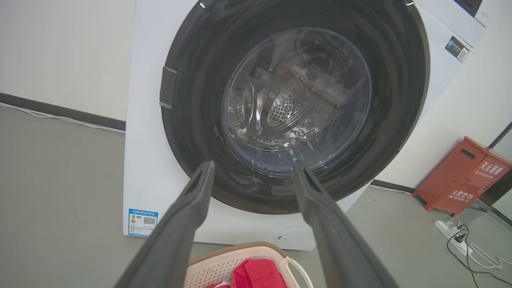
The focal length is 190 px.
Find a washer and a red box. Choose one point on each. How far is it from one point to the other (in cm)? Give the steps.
Washer: at (274, 81), depth ~ 37.5 cm
Red box: at (473, 166), depth ~ 105.0 cm
Difference in the image plane ~ 123.8 cm
Depth difference = 105.0 - 37.5 = 67.5 cm
Straight-line distance = sqrt(difference in the image plane**2 + depth difference**2) = sqrt(123.8**2 + 67.5**2) = 141.0 cm
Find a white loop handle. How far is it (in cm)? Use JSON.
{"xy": [289, 261], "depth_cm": 45.5}
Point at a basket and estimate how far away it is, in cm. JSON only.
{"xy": [210, 269], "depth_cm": 42.2}
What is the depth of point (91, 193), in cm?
58.8
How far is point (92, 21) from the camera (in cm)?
77.0
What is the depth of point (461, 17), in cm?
34.1
